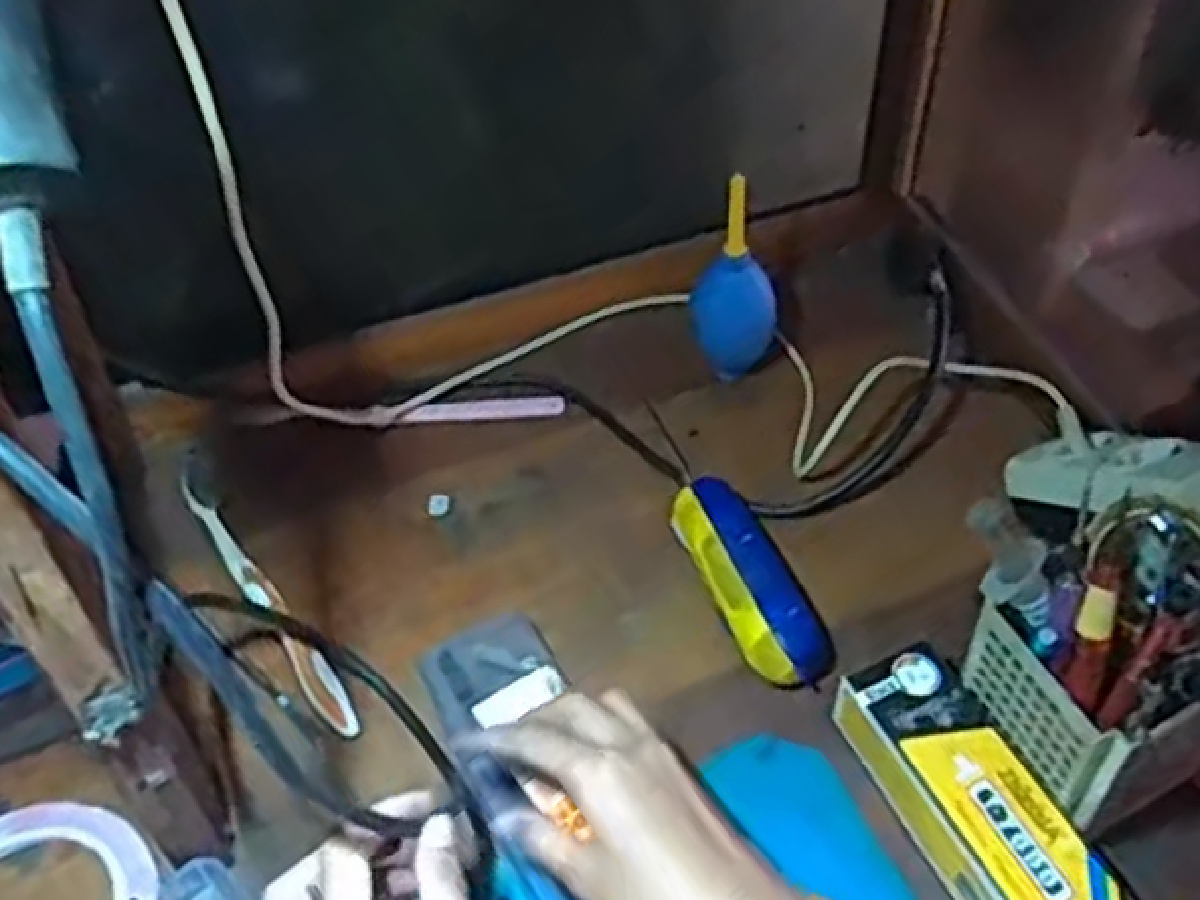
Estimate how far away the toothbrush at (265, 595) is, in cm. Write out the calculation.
Edges: (182, 460), (354, 738)
Actual size parallel to the image plane ~ 16.5 cm
Size in the image = sqrt((354 - 182)**2 + (738 - 460)**2) = 327 px
Focal length ~ 1230 px
Distance from the camera = focal length * actual size / size in the image = 1230 * 16.5 / 327 = 62.1 cm
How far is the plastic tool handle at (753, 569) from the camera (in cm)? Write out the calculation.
Edges: (691, 480), (814, 685)
Actual size parallel to the image plane ~ 11.9 cm
Size in the image = sqrt((814 - 691)**2 + (685 - 480)**2) = 239 px
Distance from the camera = focal length * actual size / size in the image = 1230 * 11.9 / 239 = 61.2 cm
